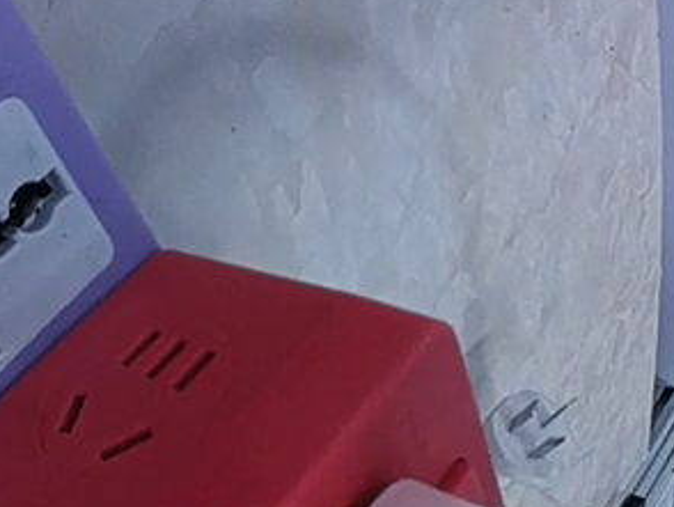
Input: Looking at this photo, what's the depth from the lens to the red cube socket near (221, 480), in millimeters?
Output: 91
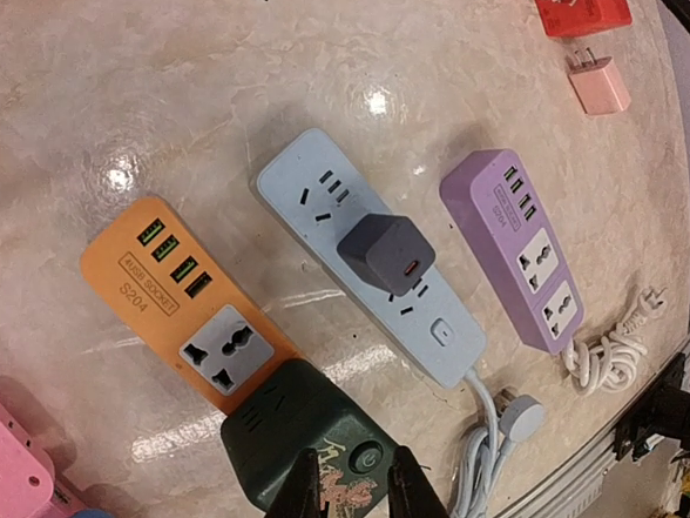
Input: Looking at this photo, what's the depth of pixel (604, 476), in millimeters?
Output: 421
